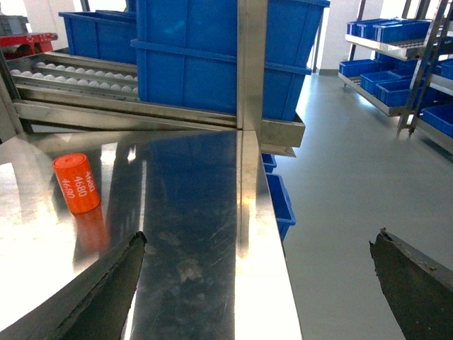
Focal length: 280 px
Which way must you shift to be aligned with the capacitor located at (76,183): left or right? left
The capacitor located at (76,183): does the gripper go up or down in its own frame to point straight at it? down
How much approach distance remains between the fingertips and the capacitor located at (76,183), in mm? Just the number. 275
